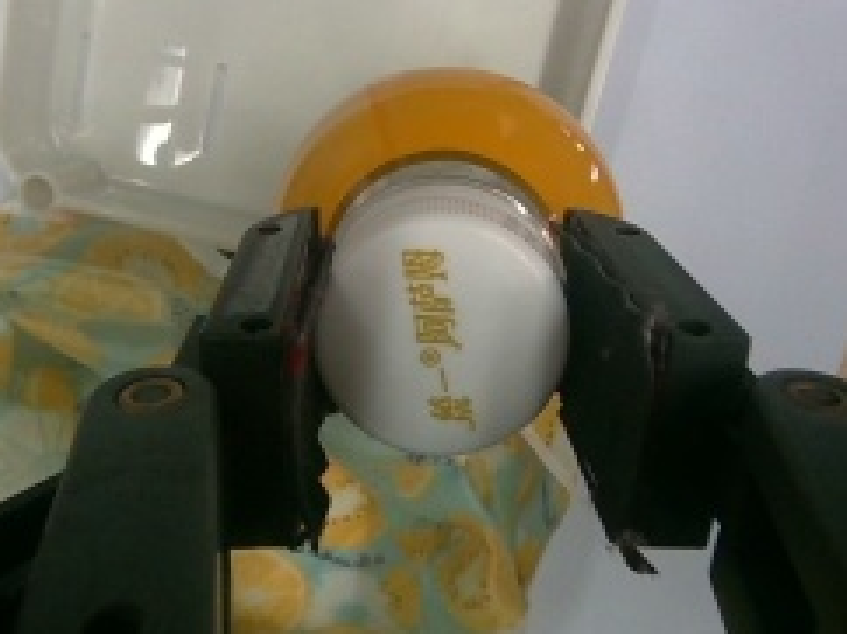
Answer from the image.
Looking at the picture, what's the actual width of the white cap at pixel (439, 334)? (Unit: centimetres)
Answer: 3.0 centimetres
